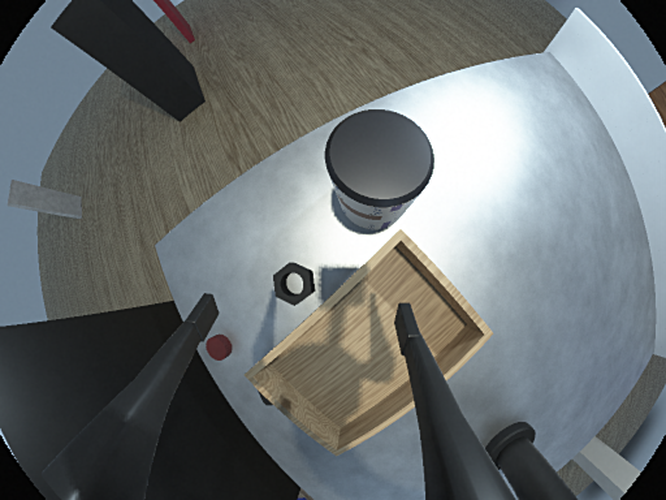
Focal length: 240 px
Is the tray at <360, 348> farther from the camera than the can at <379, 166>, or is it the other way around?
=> The tray
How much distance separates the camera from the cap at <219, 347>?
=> Approximately 246 mm
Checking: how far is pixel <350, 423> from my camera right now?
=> Approximately 230 mm
